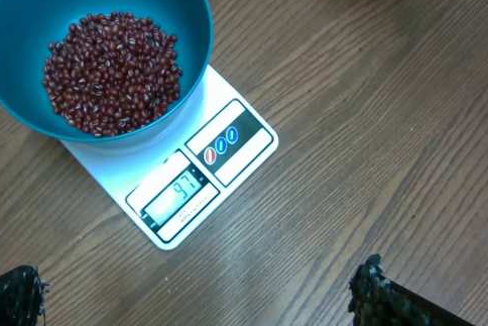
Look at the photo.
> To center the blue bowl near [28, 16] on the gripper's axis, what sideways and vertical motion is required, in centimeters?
Left by 14.2 cm; up by 6.8 cm
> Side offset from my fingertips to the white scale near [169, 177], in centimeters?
Left by 2.7 cm
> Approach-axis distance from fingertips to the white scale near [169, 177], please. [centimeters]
19.3 cm
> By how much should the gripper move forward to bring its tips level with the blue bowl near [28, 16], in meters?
0.225 m
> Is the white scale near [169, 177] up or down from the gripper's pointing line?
Down
